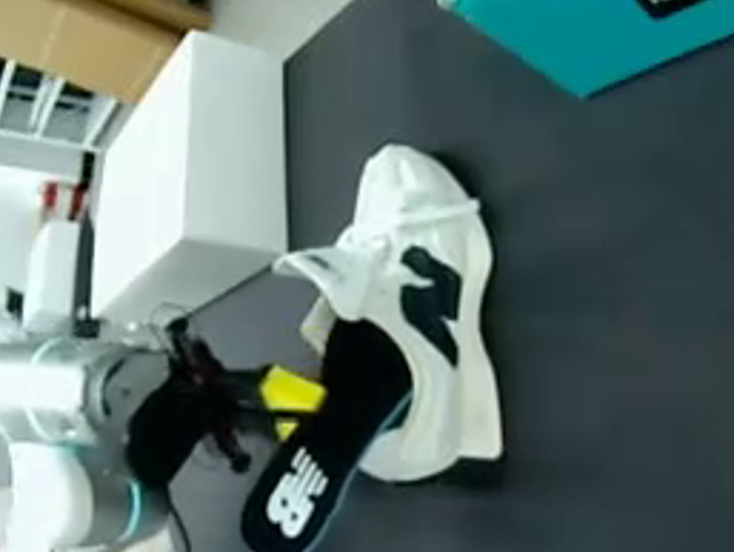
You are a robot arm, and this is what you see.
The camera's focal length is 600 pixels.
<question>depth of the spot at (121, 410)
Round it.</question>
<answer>roughly 43 cm</answer>
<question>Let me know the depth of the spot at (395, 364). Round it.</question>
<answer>roughly 44 cm</answer>
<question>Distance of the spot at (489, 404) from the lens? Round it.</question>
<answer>roughly 45 cm</answer>
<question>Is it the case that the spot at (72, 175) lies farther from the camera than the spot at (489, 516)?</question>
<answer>yep</answer>
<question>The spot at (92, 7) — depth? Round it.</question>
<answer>roughly 301 cm</answer>
